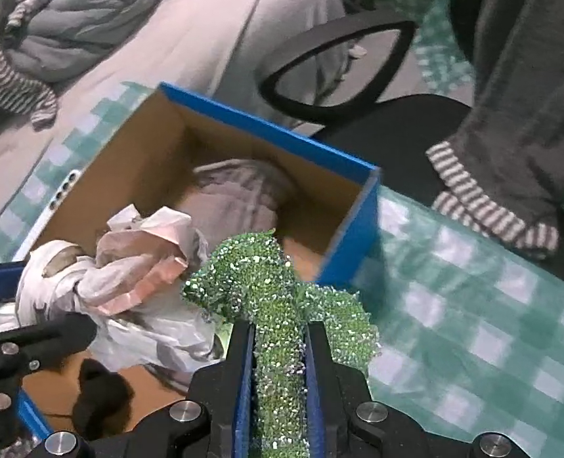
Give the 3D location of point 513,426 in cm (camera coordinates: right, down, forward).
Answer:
(19.4, 16.4, 26.9)

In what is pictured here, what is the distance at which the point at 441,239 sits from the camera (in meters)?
0.348

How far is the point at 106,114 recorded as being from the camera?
1.696 ft

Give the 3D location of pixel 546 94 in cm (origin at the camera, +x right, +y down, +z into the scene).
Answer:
(37.0, -18.9, 45.7)

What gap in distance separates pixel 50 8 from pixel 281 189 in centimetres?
100.8

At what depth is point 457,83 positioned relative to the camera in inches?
49.80

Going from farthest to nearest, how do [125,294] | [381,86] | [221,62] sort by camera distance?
[221,62] > [381,86] > [125,294]

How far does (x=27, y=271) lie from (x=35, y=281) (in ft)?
0.034

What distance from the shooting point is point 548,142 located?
486 millimetres

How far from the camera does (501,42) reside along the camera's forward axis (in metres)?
0.490

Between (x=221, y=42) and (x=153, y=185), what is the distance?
0.675m

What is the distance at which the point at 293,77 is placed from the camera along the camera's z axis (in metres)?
1.162

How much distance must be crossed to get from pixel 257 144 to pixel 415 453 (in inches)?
11.95

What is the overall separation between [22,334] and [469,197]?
0.596 m

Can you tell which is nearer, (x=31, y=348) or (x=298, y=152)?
(x=31, y=348)

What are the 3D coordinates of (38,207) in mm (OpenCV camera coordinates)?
(-324, -29, 471)

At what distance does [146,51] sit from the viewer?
0.953m

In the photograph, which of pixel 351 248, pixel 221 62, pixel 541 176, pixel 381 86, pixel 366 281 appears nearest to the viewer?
pixel 351 248

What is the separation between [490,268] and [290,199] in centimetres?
19.5

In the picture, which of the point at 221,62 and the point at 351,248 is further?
the point at 221,62

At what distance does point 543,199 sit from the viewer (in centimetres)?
51.8

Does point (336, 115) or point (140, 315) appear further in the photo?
point (336, 115)

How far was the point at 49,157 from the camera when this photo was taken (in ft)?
1.648
